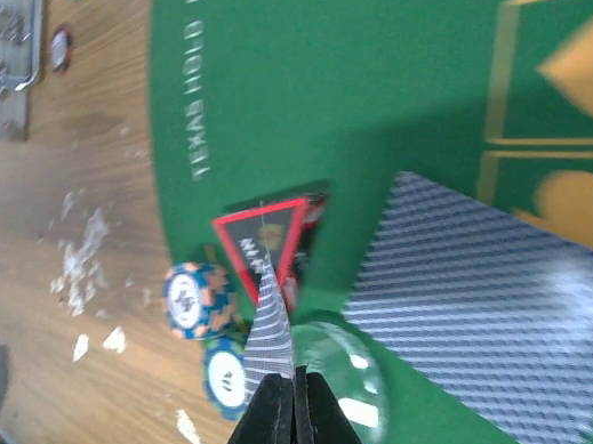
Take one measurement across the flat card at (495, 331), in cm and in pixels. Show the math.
Real size ≈ 6.1 cm
Endpoints: (465, 405), (539, 229)
Apparent size = √((539 − 465)² + (405 − 229)²) = 191 px
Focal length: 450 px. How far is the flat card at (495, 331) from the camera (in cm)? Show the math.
Depth = focal length × real size ÷ apparent size = 450 × 6.1 ÷ 191 = 14.4 cm
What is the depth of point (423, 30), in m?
0.154
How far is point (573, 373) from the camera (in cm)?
12.3
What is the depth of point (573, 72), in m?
0.124
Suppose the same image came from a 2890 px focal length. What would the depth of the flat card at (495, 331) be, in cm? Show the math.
Depth = focal length × real size ÷ apparent size = 2890 × 6.1 ÷ 191 = 92.3 cm
